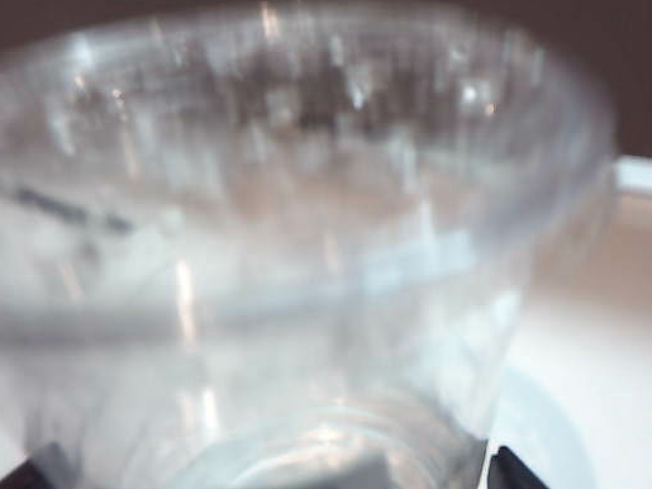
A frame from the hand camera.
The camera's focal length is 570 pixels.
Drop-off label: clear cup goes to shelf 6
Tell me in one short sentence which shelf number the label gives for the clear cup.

The label says the clear cup goes to shelf 6.

How far back from the lens is the cup at pixel (277,256)?

About 0.266 m

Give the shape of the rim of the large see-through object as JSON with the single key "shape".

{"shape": "round"}

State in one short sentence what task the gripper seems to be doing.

The gripper seems to be reaching for or handling a clear cup.

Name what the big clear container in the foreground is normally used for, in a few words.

Holding drinks

